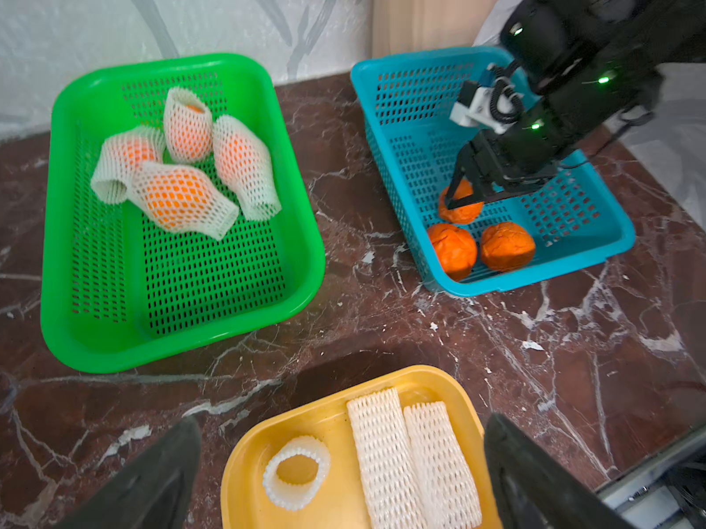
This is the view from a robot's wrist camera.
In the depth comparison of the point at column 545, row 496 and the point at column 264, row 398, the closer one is the point at column 545, row 496.
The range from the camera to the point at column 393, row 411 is 32 centimeters.
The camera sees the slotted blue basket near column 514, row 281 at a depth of 32 centimeters.
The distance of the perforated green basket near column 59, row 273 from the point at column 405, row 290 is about 38 centimeters.
